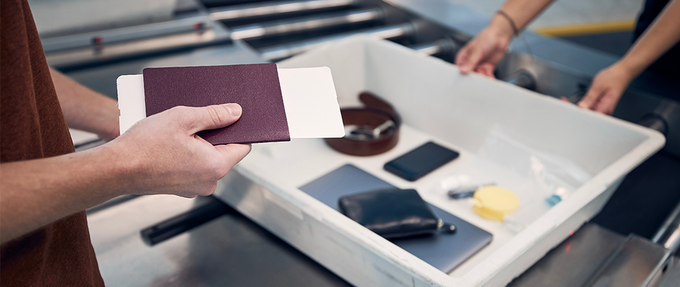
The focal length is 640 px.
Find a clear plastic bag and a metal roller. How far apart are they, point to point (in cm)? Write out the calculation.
Clear plastic bag: pixel (528, 176), depth ≈ 101.5 cm
Metal roller: pixel (306, 24), depth ≈ 148.4 cm
Offset across the image ≈ 49.9 cm
Depth offset = 148.4 - 101.5 = 46.9 cm
Total distance = sqrt(offset across the image^2 + depth offset^2) = sqrt(49.9^2 + 46.9^2) = 68.5 cm
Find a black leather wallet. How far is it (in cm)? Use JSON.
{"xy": [392, 213], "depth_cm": 82.7}
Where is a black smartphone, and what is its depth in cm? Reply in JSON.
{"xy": [421, 161], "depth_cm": 103.9}
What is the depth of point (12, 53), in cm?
57.5
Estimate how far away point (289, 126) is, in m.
0.692
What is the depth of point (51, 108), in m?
0.639
